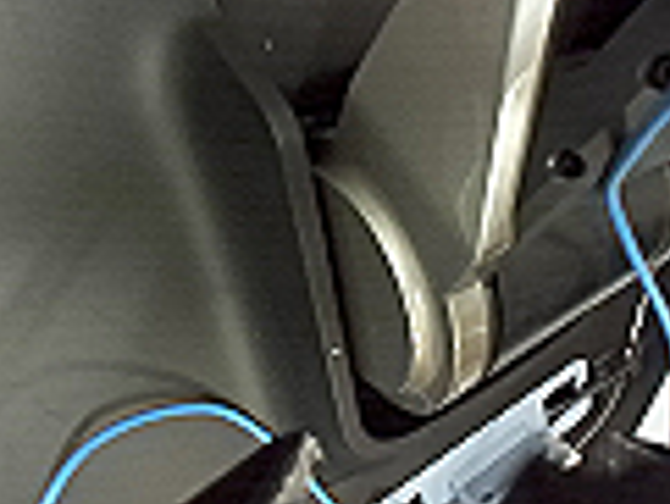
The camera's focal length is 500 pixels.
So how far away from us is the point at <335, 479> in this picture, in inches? ~10.4in
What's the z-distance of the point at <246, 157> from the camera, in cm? ~19.4cm
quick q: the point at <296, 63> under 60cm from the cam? yes
